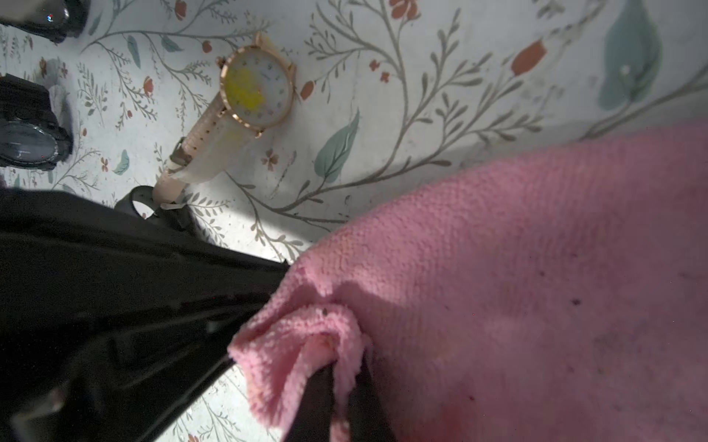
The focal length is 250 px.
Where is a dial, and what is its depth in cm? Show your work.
Position in the image: (256, 89)
Edge pixels: (235, 116), (279, 59)
Size in pixels = √((279 - 235)² + (116 - 59)²) = 72 px
True size ≈ 3.1 cm
Distance = focal length × true size / size in pixels = 250 × 3.1 / 72 = 10.8 cm
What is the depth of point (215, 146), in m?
0.121
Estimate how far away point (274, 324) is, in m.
0.081
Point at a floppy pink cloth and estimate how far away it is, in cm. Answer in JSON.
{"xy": [520, 284], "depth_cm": 7.8}
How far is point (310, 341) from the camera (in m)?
0.076
